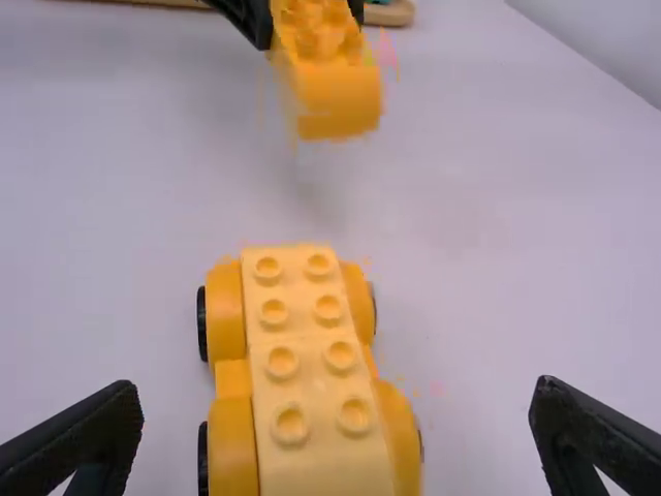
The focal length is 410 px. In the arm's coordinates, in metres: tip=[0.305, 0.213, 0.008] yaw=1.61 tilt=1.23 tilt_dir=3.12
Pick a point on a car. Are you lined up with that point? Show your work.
Car: at (300, 363)
Going straight down, the gripper lands at: (329, 415)
Offset right in the image ≈ -0.008 m
Offset up in the image ≈ 0.013 m
Image right, in the arm's axes = (cos(yaw), sin(yaw)) = (cos(1.61), sin(1.61)) = (-0.039, 0.999)
Image up, in the arm's axes = (-sin(yaw), cos(yaw)) = (-0.999, -0.039)
Move = offset right × image right + offset up × image up = -0.008 × (-0.039, 0.999) + 0.013 × (-0.999, -0.039) = (-0.013, -0.008) m
Target = tip + move = (0.305, 0.213) + (-0.013, -0.008) = (0.292, 0.205) m
Distance to move = √((-0.013)² + (-0.008)²) = 0.015 m
Lined up (within 0.02 m)? 0.015 < 0.02, so yes
